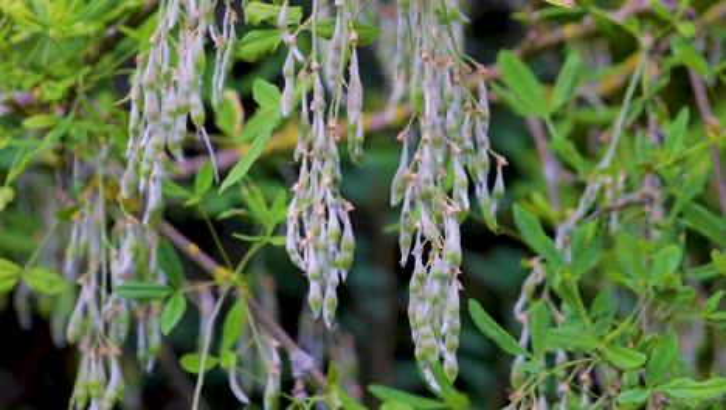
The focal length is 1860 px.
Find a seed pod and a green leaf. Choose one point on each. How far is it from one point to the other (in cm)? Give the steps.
Seed pod: pixel (335, 50), depth ~ 63.9 cm
Green leaf: pixel (522, 84), depth ~ 83.2 cm
Offset in the image plane ~ 8.0 cm
Depth offset = 83.2 - 63.9 = 19.3 cm
Distance = sqrt(offset in the image plane**2 + depth offset**2) = sqrt(8.0**2 + 19.3**2) = 20.9 cm
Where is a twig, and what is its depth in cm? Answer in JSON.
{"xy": [250, 300], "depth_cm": 76.6}
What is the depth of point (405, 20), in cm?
65.2
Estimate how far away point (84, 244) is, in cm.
76.5
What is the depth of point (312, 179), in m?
0.639
